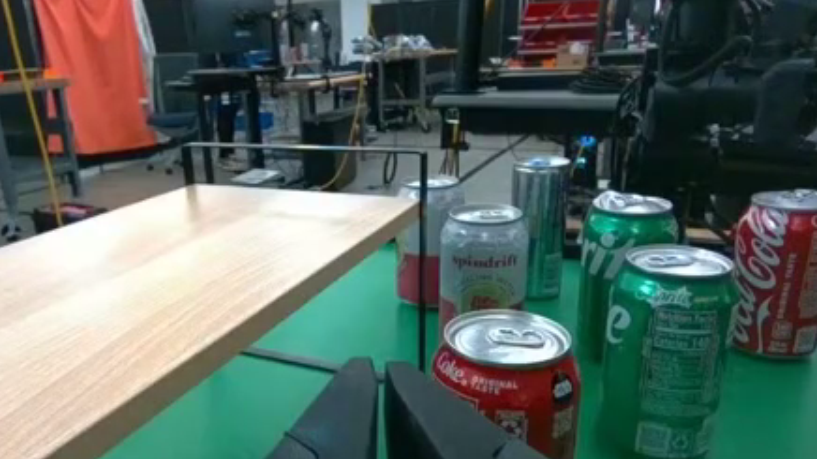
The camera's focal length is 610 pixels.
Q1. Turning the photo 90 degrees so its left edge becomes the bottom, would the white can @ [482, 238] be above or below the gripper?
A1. above

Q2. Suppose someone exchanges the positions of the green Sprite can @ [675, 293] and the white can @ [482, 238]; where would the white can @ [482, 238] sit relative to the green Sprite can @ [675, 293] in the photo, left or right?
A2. right

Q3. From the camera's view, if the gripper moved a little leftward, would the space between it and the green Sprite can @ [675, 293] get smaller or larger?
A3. larger

